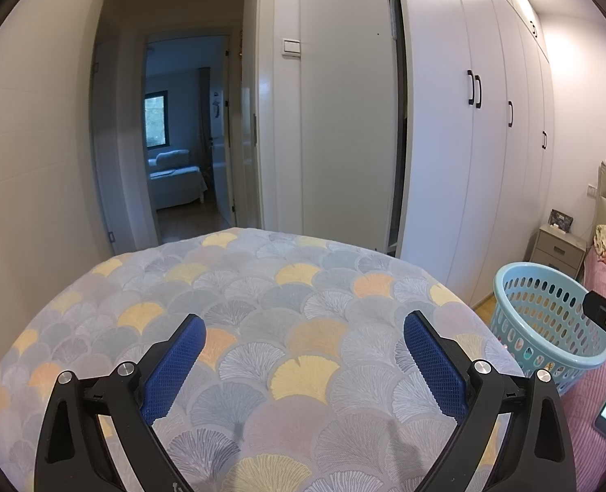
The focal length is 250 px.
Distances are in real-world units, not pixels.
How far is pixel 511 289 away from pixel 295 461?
44.8 cm

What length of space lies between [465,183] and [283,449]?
0.861m

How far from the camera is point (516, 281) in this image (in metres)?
0.333

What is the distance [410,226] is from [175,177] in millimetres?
3483

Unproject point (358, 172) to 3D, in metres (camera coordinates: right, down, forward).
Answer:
(0.165, -0.219, 0.710)

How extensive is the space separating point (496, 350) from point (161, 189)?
12.566ft

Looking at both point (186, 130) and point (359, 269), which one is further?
point (186, 130)

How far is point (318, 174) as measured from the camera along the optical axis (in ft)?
3.088

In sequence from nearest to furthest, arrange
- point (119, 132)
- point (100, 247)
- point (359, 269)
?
point (359, 269)
point (100, 247)
point (119, 132)

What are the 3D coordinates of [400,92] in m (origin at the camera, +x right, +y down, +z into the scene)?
(0.232, -0.367, 0.483)

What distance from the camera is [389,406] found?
0.149 meters

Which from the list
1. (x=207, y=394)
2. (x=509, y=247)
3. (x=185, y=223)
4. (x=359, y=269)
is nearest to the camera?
(x=207, y=394)

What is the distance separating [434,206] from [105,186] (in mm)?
2342

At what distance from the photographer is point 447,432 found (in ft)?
0.389

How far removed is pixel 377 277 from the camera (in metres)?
0.300

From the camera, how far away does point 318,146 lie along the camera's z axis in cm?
89.1

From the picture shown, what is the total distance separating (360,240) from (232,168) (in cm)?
182.6

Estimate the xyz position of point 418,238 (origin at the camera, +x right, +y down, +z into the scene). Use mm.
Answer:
(323, -21, 649)

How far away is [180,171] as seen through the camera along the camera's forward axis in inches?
131.85

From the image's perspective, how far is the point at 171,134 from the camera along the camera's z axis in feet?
13.655

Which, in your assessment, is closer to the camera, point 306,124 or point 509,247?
point 306,124

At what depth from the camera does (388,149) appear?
1.880 feet

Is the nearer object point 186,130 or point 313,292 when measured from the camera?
point 313,292
